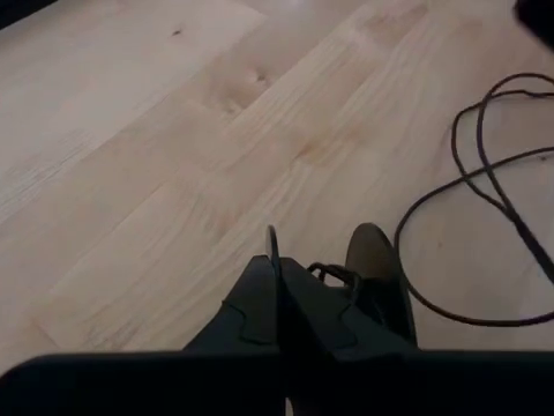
Question: Give the depth of the point at (x=398, y=105) relative to the camera.
Options: 5.7 inches | 9.6 inches
Answer: 9.6 inches

Question: The point at (x=377, y=127) or the point at (x=186, y=235): which one is nearer the camera?
Options: the point at (x=377, y=127) | the point at (x=186, y=235)
Answer: the point at (x=186, y=235)

Question: Which is the more faraway one, the point at (x=266, y=110) or the point at (x=331, y=57)?
Options: the point at (x=331, y=57) | the point at (x=266, y=110)
Answer: the point at (x=331, y=57)

Question: Need depth of the point at (x=439, y=136) from the camera.
Options: 4.9 inches | 9.2 inches | 1.4 inches | 2.6 inches
Answer: 9.2 inches

